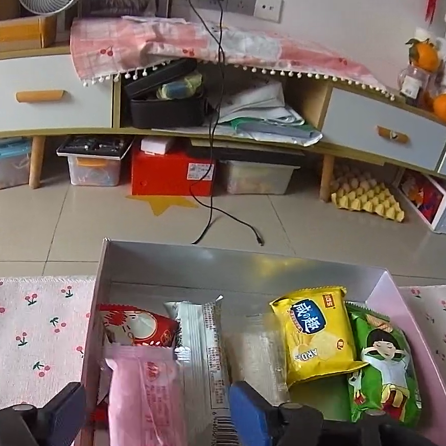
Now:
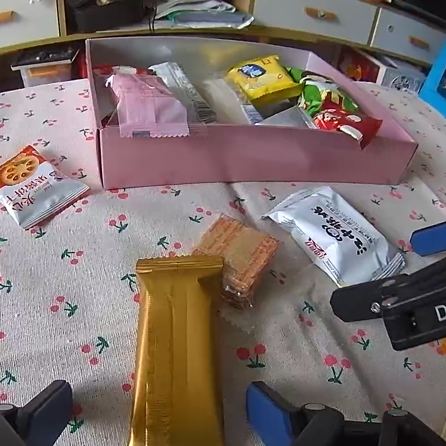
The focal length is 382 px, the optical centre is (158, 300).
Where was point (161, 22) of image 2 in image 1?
[223, 128]
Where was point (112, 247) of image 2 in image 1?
out of view
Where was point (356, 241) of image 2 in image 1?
out of view
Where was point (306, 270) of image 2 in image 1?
out of view
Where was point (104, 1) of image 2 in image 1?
[164, 96]
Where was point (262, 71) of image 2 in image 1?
[321, 322]
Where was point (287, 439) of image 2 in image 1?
on the gripper
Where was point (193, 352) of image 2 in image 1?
out of view
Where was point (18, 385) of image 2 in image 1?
out of view
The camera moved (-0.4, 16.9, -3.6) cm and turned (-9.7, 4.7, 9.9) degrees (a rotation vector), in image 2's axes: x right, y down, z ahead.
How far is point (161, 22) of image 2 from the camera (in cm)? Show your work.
Same point in image 1: (223, 128)
Lens distortion: too large to triangulate
Depth by eye ≈ 83.3 cm
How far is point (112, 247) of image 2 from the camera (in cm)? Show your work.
Same point in image 1: out of view, so can't triangulate
Depth by eye ≈ 20.7 cm
